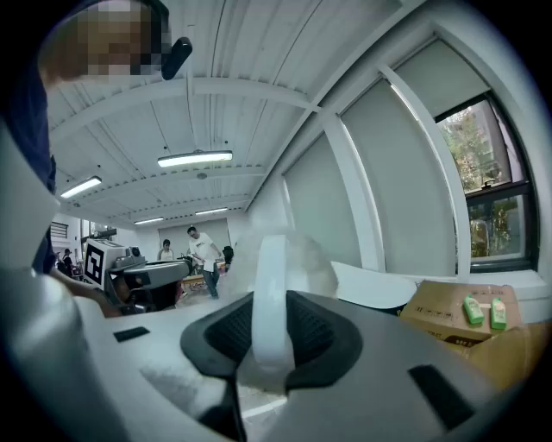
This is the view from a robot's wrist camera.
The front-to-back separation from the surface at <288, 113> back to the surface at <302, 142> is 0.3 m.
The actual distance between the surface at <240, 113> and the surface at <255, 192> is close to 2.7 m.
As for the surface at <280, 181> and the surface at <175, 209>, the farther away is the surface at <175, 209>.
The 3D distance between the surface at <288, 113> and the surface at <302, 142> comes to 0.5 m.
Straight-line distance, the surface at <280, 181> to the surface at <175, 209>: 3.5 m.
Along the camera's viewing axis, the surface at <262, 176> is 3.3 m out.
